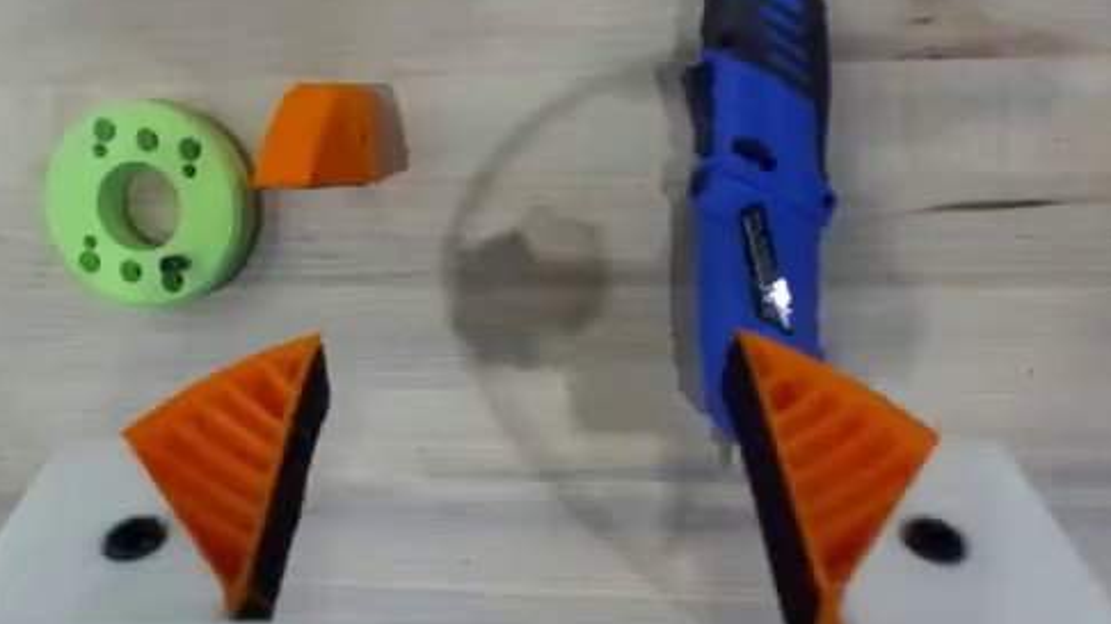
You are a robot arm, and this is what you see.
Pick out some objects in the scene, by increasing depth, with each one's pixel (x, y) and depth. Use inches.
1. orange plastic block: [321, 133], 11.4 in
2. green plastic ring: [90, 168], 14.1 in

